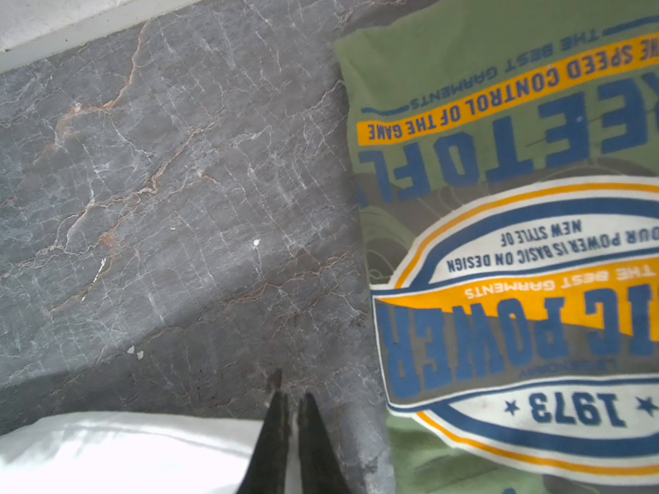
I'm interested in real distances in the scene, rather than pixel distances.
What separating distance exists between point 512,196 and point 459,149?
1.24 inches

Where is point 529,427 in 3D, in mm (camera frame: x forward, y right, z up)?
(145, 94, -81)

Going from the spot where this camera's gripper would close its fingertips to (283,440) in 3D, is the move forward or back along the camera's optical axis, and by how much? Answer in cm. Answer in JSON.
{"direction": "back", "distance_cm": 2.4}

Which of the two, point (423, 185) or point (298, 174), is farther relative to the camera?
point (298, 174)

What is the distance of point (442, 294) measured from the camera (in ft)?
0.463

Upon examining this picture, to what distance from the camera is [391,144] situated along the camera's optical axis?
0.486ft

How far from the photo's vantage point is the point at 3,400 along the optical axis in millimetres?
171

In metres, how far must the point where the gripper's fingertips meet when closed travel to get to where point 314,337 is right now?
0.077

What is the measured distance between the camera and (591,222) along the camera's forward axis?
13.7cm

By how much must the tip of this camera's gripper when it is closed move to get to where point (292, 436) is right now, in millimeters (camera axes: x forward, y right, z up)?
(6, -1, -14)

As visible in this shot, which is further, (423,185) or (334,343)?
(334,343)

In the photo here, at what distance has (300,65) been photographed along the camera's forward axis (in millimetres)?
176

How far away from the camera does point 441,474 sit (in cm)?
14.0

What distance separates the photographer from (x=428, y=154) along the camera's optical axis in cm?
14.6

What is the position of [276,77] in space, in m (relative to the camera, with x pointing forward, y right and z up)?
(0.176, -0.035, 0.102)

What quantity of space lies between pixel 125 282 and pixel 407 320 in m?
0.179

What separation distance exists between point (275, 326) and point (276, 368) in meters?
0.024

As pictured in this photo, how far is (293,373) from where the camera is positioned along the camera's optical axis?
0.170m

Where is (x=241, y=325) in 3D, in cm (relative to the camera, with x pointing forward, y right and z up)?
(17.2, -5.7, -4.7)

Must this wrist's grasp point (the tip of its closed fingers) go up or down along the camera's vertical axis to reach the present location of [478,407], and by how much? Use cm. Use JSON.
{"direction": "down", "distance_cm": 2.3}

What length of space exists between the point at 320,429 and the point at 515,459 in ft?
0.395

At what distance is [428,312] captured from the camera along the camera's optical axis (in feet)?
0.460

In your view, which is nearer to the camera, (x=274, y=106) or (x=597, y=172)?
(x=597, y=172)

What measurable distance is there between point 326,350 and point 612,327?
0.134m

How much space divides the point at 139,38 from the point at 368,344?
0.806ft
